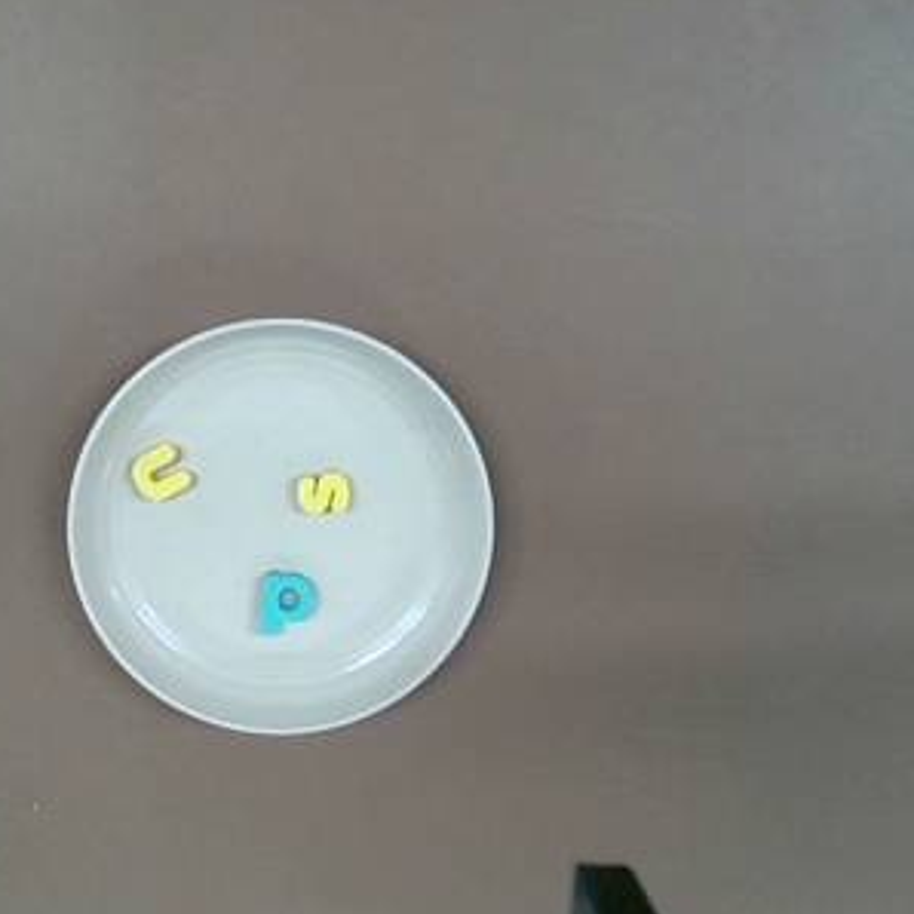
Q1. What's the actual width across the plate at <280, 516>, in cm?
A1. around 19.8 centimetres

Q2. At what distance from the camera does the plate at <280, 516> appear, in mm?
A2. around 569 millimetres

